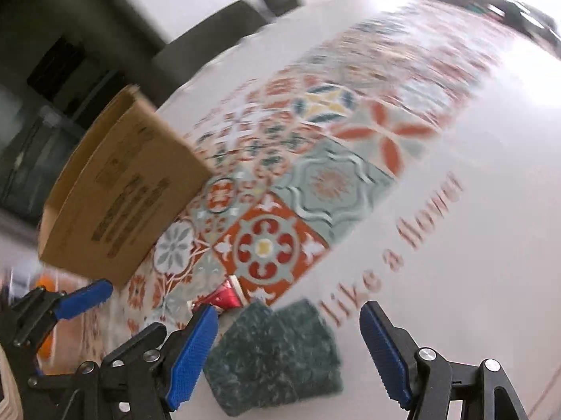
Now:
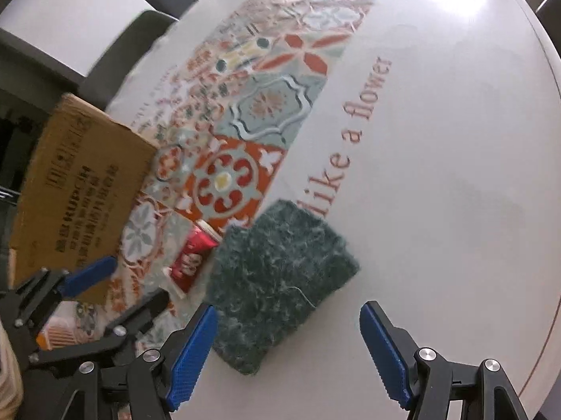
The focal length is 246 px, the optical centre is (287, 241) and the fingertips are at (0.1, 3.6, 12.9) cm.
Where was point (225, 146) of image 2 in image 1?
[277, 210]
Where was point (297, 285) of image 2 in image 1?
[292, 381]
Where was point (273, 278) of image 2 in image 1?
[275, 367]
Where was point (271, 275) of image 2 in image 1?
[275, 363]
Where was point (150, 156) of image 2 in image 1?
[204, 179]
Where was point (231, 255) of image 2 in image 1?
[250, 329]
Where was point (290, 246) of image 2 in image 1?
[299, 348]
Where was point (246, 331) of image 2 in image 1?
[241, 388]
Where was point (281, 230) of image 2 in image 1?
[296, 332]
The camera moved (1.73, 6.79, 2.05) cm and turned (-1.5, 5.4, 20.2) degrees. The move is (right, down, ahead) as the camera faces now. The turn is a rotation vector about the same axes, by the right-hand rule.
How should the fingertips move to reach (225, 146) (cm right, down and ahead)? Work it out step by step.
Same point in image 1: (277, 210)
Lens distortion: too large to triangulate
Depth by eye ≈ 22.9 cm
Right of the camera ≈ -6.3 cm
Down from the camera ≈ -9.7 cm
From the fingertips = (right, down, depth) − fingertips = (-6.3, -9.7, 22.9) − (0.1, 3.6, 12.9) = (-6.4, -13.3, 10.0) cm
If I closed now, would that point be between the fingertips? no
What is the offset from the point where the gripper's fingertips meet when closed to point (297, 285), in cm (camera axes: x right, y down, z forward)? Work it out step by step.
Same point in image 1: (292, 381)
Lens distortion: too large to triangulate
Depth by eye ≈ 14.2 cm
Right of the camera = (x − centre x) × depth ÷ focal length = (297 − 287) × 14.2 ÷ 246 = 0.6 cm
Down from the camera = (y − centre y) × depth ÷ focal length = (285 − 241) × 14.2 ÷ 246 = 2.5 cm
From the fingertips = (right, down, depth) − fingertips = (0.6, 2.5, 14.2) − (0.1, 3.6, 12.9) = (0.5, -1.1, 1.3) cm
If I closed now, would that point be between the fingertips? no
